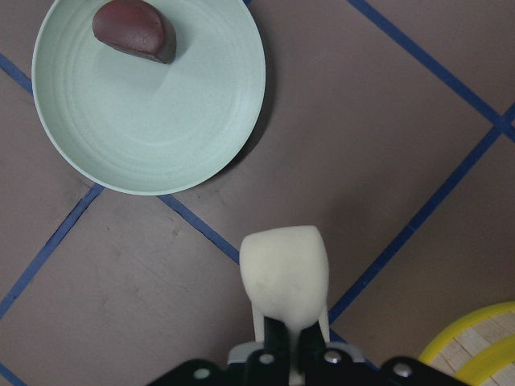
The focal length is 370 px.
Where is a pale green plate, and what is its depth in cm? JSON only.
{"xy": [143, 126], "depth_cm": 33.6}
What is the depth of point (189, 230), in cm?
34.3
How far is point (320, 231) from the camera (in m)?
0.337
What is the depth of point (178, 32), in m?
0.329
